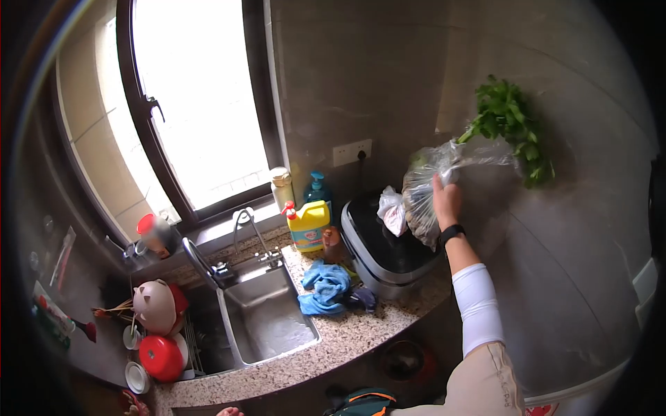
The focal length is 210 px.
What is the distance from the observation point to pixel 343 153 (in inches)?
32.02

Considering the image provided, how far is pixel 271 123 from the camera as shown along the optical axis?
69.9 centimetres

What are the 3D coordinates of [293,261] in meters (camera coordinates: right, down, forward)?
(-0.187, 0.207, 0.817)

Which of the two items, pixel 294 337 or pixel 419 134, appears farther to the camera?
pixel 419 134

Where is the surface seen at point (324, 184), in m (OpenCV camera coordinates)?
(-0.062, -0.096, 0.830)

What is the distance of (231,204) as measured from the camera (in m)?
0.825

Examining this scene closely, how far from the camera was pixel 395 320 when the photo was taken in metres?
0.630

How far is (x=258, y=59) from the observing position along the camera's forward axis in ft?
1.726

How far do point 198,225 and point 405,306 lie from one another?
0.918m

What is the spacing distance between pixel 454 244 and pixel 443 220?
58 millimetres

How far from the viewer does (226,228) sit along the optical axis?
2.643ft

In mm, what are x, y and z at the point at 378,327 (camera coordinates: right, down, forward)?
(123, 387, 616)

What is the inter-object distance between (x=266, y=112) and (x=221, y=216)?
1.569 ft

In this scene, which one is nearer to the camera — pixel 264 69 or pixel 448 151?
pixel 448 151

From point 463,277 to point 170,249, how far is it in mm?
998

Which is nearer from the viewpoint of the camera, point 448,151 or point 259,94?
point 448,151

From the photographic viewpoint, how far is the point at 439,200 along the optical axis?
1.453ft

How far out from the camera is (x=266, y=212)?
851 millimetres

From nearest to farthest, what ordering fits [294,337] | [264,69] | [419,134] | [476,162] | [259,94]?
[476,162]
[264,69]
[259,94]
[294,337]
[419,134]

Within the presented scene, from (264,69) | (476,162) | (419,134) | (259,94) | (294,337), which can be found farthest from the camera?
(419,134)

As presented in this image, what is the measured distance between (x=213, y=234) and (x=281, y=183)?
374mm

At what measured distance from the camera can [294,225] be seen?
72.1 centimetres

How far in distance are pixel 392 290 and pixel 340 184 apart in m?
0.442
